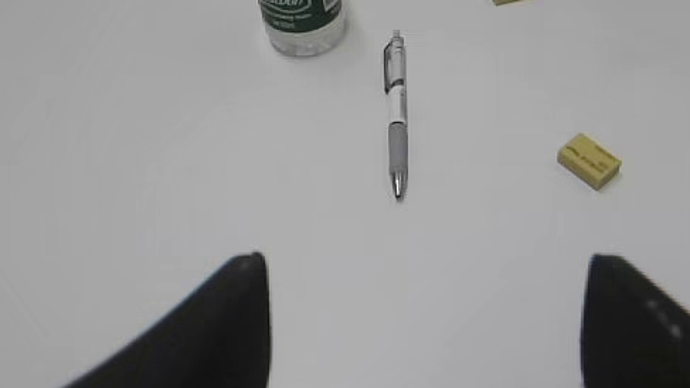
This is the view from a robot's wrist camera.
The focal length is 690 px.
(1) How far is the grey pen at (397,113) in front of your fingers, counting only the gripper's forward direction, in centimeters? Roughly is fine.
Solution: roughly 33 cm
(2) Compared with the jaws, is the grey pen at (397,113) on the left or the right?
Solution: left
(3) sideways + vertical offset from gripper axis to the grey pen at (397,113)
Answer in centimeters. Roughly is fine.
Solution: left by 1 cm, down by 9 cm
